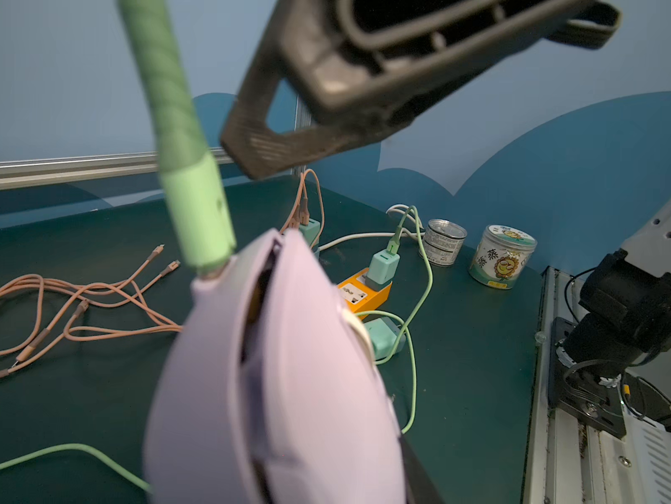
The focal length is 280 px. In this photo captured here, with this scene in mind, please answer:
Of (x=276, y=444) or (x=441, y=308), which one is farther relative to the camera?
(x=441, y=308)

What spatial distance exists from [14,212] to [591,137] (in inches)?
38.03

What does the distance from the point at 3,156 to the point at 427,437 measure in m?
0.665

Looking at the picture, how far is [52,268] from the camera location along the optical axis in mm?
330

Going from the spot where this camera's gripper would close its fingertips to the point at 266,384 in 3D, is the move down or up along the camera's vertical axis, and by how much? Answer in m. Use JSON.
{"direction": "up", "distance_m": 0.034}

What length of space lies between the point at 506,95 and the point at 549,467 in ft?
1.932

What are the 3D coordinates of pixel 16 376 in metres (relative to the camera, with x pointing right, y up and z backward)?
(-0.278, -0.100, -0.220)

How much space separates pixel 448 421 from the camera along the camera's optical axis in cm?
27.8

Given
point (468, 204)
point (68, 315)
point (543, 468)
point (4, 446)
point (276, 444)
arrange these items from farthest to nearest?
point (468, 204) → point (68, 315) → point (543, 468) → point (4, 446) → point (276, 444)

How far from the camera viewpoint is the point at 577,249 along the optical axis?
607mm

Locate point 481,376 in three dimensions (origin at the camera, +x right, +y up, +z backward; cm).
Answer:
(17.1, -13.8, -33.4)

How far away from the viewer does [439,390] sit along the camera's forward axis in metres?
0.304

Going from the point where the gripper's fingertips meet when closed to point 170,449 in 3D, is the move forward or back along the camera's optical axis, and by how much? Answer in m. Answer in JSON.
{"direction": "back", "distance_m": 0.042}

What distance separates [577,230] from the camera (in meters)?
0.599

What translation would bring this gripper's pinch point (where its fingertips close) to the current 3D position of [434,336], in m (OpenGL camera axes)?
(0.135, -0.048, -0.281)

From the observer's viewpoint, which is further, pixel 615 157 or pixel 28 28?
pixel 615 157

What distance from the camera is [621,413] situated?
1.070ft

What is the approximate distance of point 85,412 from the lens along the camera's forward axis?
0.210m

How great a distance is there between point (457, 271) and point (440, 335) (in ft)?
0.616

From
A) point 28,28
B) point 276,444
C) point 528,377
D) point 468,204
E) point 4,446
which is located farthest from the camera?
point 468,204

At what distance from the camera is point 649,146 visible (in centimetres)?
52.2

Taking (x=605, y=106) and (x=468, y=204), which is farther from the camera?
(x=468, y=204)

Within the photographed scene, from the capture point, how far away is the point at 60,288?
299mm

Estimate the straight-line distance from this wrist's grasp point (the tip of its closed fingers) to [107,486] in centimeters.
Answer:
20.1

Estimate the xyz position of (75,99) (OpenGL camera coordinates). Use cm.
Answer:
(-42.0, 22.9, -44.5)

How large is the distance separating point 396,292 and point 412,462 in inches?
14.99

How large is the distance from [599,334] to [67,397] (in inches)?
21.50
